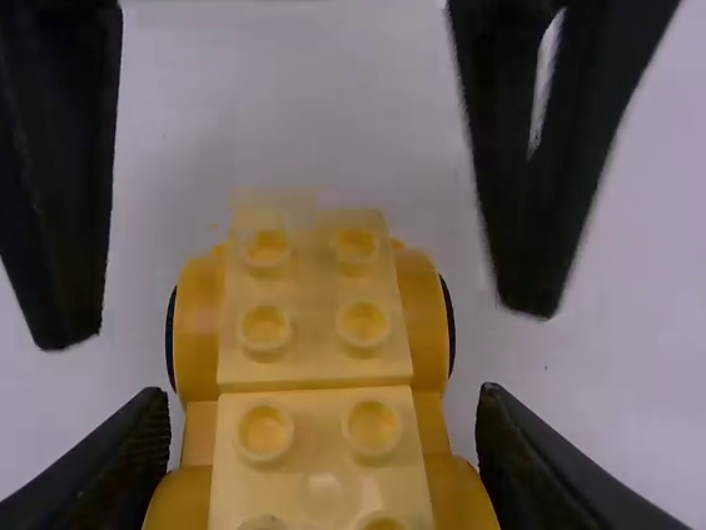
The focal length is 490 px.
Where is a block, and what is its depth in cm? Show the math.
Location: (318, 460)
Opposite edges: (214, 457), (422, 457)
Apparent size = 422 − 214 = 208 px
Physical size ≈ 2.9 cm
Distance = focal length × physical size / apparent size = 490 × 2.9 / 208 = 6.8 cm
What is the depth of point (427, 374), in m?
0.093
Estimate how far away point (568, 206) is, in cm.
7.3
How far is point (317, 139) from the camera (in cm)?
17.8
